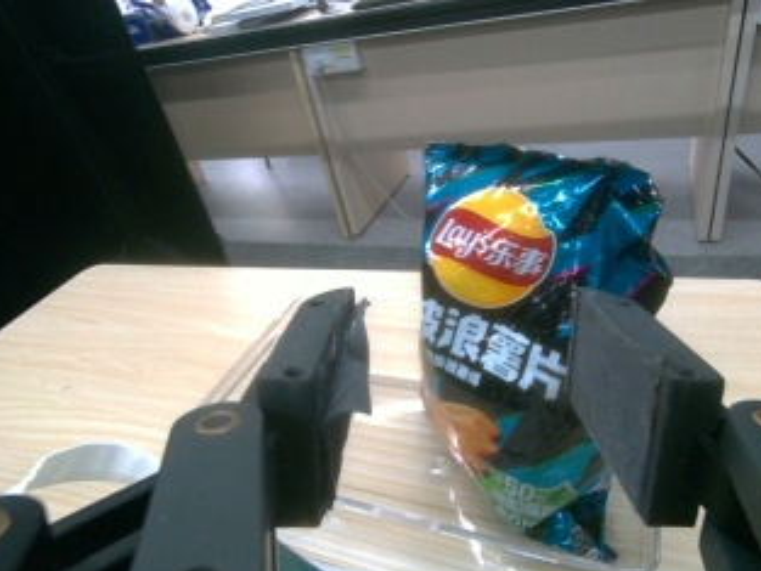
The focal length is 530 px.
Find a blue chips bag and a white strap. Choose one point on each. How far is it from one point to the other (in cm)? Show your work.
Blue chips bag: at (526, 353), depth ≈ 23.6 cm
White strap: at (83, 467), depth ≈ 28.5 cm
Offset across the image ≈ 23.9 cm
Depth offset = 28.5 - 23.6 = 4.9 cm
Distance = √(offset across the image² + depth offset²) = √(23.9² + 4.9²) = 24.4 cm
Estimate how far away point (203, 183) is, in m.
2.697
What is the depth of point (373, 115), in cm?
162.4
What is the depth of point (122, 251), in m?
1.569
